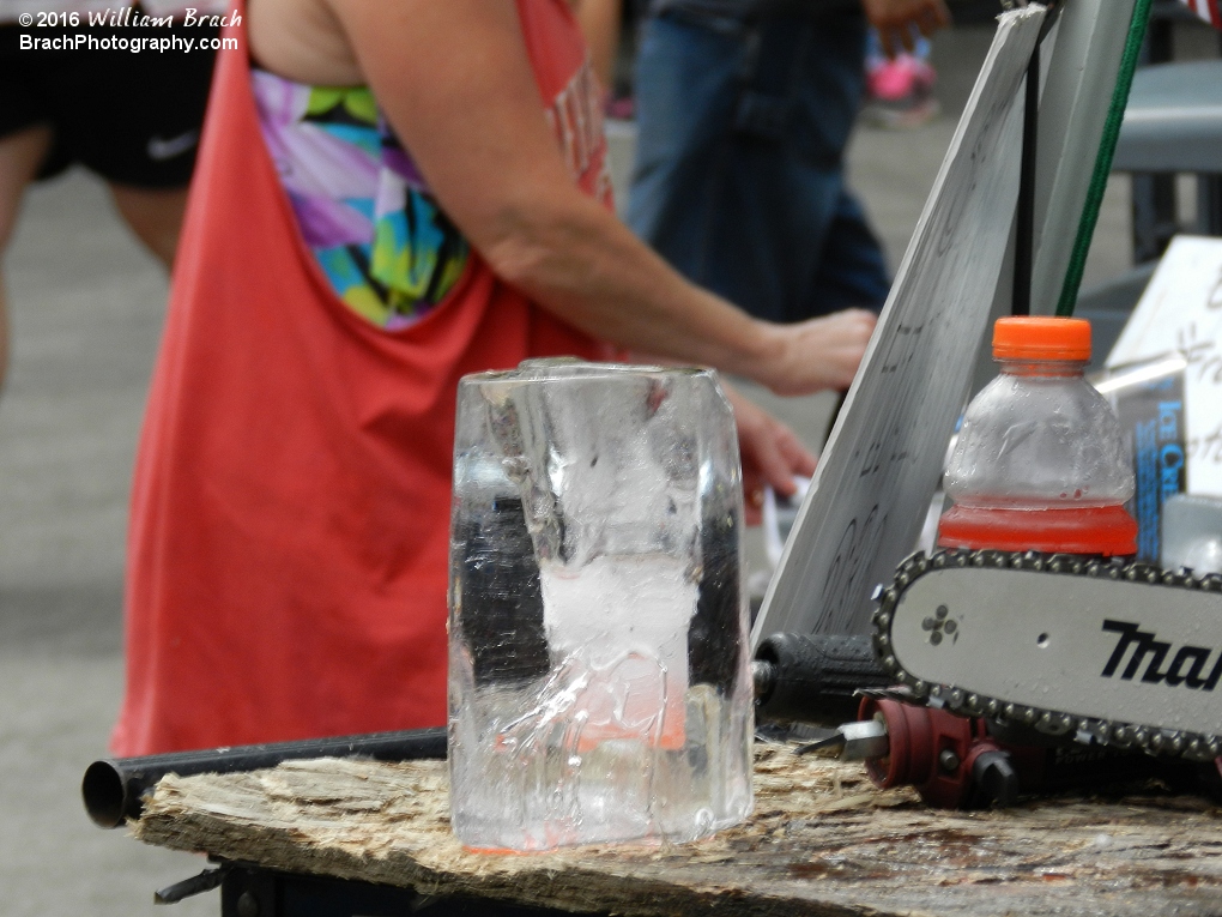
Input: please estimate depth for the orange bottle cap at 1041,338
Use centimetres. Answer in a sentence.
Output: The camera sees the orange bottle cap at 1041,338 at a depth of 119.0cm.
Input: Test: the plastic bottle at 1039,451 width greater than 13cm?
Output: No
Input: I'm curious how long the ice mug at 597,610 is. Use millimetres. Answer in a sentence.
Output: The actual length of the ice mug at 597,610 is close to 194mm.
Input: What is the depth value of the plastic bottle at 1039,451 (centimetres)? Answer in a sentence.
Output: The plastic bottle at 1039,451 appears at a camera distance of 120.7cm.
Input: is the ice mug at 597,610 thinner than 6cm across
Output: No
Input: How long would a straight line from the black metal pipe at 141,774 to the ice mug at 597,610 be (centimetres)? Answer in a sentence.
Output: The ice mug at 597,610 lies at a distance from the black metal pipe at 141,774 of about 20.5cm.
